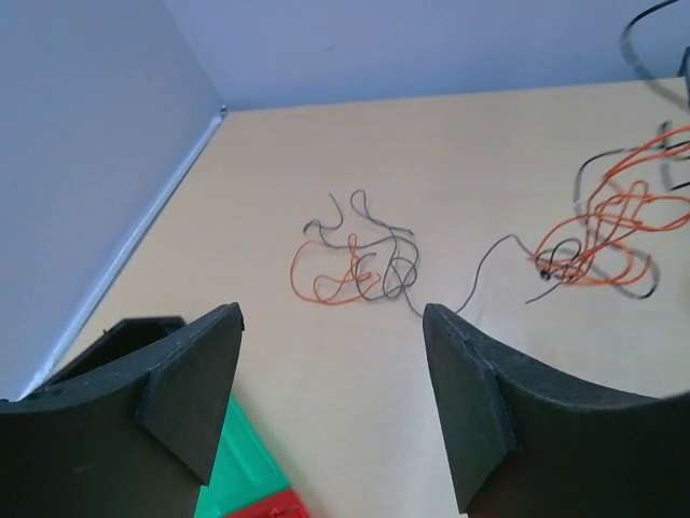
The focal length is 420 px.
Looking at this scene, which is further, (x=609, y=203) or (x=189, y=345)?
(x=609, y=203)

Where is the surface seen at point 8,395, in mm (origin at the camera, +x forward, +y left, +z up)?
(522, 425, -163)

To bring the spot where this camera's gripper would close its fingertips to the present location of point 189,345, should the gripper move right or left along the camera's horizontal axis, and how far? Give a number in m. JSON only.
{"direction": "left", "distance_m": 0.033}

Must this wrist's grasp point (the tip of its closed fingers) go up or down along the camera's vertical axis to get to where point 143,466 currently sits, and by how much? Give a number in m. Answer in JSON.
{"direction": "down", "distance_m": 0.022}

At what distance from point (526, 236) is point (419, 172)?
0.168 metres

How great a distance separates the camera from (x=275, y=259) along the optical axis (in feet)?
1.749

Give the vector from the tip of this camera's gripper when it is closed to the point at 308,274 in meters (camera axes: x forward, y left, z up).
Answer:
(0.354, 0.041, 0.005)

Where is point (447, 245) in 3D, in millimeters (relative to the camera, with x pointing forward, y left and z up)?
(471, -111, 22)

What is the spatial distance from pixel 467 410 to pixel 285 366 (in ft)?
1.193

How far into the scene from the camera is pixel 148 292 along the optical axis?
566 mm

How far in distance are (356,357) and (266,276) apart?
16.5cm

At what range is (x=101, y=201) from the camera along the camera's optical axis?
0.614 m

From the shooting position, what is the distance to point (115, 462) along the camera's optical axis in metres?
0.069

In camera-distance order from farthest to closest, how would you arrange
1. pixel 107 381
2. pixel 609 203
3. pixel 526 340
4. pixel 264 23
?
pixel 264 23 > pixel 609 203 > pixel 526 340 > pixel 107 381

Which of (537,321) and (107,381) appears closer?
(107,381)

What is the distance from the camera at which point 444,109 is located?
24.14 inches

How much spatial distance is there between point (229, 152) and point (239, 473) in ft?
1.739

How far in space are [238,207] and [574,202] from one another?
436 mm

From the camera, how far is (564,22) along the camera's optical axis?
53.8 cm

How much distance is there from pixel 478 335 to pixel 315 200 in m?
0.487

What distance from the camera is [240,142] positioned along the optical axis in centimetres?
71.9

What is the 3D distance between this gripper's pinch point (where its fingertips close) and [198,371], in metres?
0.055

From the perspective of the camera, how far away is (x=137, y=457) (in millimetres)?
76

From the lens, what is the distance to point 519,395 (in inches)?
2.71

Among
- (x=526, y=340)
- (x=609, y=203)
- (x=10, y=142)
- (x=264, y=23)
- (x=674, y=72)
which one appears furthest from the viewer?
(x=264, y=23)

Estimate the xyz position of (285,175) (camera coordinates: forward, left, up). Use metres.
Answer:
(0.630, 0.094, 0.134)

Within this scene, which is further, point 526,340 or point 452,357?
point 526,340
